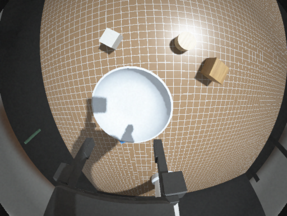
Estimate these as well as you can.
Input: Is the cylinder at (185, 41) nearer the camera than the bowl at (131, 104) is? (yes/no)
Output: Yes.
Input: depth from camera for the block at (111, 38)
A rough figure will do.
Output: Looks like 14 centimetres.
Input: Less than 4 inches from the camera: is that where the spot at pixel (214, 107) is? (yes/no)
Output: No.
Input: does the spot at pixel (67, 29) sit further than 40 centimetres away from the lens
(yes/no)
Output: No.
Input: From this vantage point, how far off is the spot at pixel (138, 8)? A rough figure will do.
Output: Roughly 14 centimetres.
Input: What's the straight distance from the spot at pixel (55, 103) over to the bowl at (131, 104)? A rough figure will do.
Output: Somewhere around 22 centimetres.
